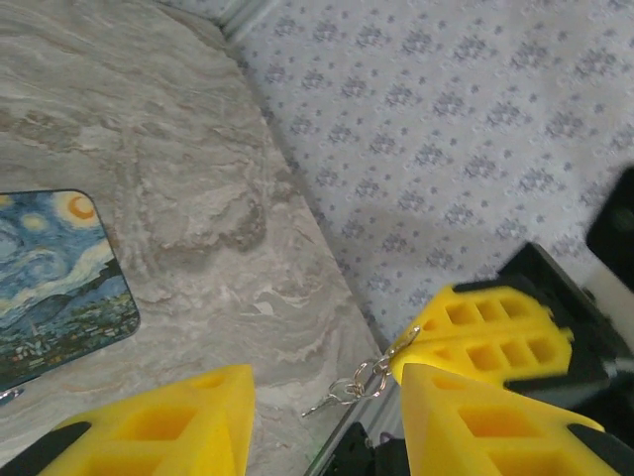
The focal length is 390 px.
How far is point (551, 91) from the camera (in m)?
0.572
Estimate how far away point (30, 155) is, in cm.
37.2
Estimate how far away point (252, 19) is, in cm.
76.5
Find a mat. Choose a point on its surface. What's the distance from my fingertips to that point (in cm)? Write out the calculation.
Where the fingertips would meet: pixel (327, 385), depth ≈ 9.3 cm
Mat: pixel (55, 278), depth ≈ 27.9 cm
Ahead = object depth - fingertip depth = 27.9 - 9.3 = 18.6 cm
Right of the fingertips ≈ -19.4 cm
Down from the fingertips ≈ -0.6 cm
Total distance = √(ahead² + right² + down²) = √(18.6² + (-19.4)² + (-0.6)²) = 26.9 cm
